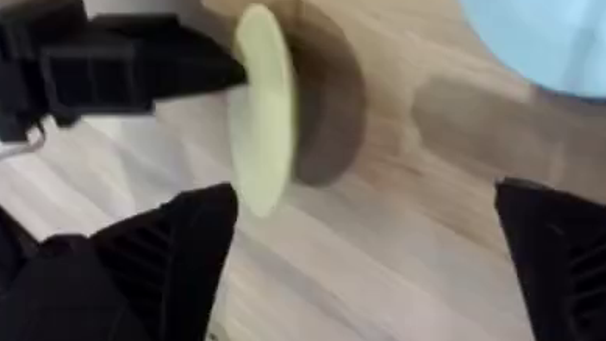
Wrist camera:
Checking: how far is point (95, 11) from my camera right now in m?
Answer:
0.457
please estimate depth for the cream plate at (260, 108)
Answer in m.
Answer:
0.322
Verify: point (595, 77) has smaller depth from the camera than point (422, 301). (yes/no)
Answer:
Yes
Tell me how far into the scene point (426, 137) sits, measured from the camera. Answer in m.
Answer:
0.280
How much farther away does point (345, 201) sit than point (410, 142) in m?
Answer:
0.047
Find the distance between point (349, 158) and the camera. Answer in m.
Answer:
0.322
